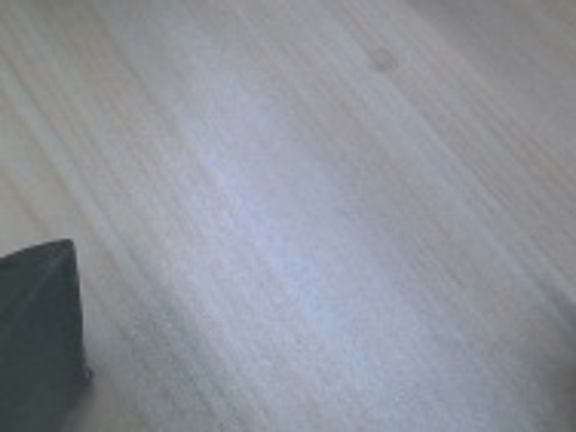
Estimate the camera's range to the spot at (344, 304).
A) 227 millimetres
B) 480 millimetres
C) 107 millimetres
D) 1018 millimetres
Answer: C) 107 millimetres
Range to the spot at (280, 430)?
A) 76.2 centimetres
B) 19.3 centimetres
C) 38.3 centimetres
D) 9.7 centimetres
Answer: D) 9.7 centimetres
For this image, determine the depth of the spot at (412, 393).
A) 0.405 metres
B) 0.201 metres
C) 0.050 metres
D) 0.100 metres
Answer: D) 0.100 metres
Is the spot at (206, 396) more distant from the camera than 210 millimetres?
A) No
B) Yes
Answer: A) No
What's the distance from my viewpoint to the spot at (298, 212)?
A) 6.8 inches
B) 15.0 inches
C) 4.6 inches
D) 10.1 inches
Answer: C) 4.6 inches
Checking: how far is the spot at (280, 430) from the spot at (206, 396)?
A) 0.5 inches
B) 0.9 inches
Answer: A) 0.5 inches
